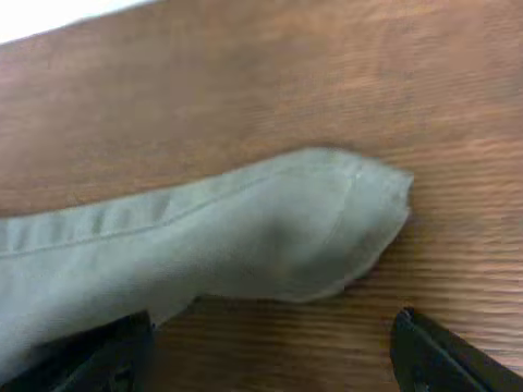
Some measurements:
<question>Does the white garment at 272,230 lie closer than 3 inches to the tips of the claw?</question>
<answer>yep</answer>
